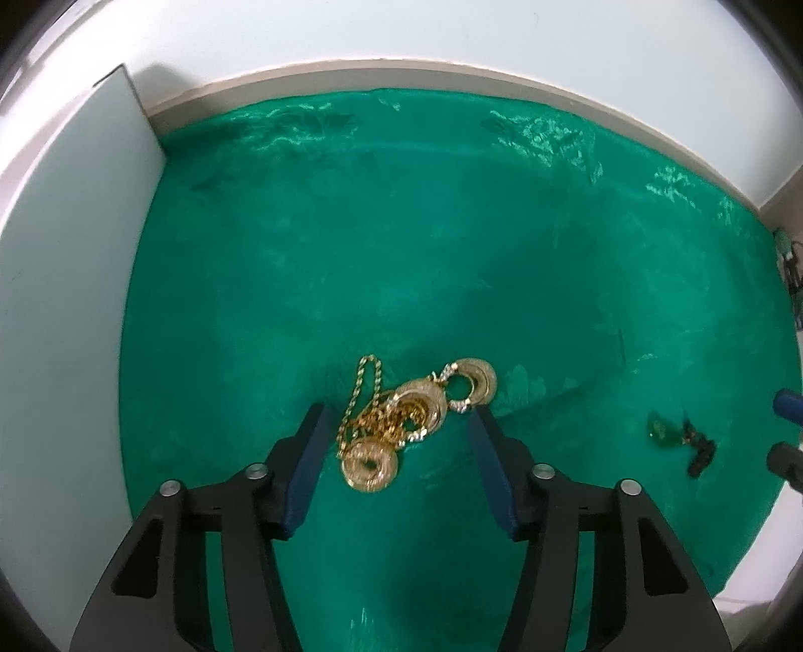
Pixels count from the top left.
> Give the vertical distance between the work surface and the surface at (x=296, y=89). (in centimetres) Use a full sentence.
Relative to the work surface, the height of the surface at (x=296, y=89) is 2.4 cm.
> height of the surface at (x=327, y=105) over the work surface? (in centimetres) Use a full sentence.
Relative to the work surface, the height of the surface at (x=327, y=105) is 1.5 cm.
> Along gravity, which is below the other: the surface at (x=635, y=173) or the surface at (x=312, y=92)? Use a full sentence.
The one that's lower is the surface at (x=635, y=173).
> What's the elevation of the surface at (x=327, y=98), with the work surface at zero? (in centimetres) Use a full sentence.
Measured up from the work surface, the surface at (x=327, y=98) is at 1.9 cm.
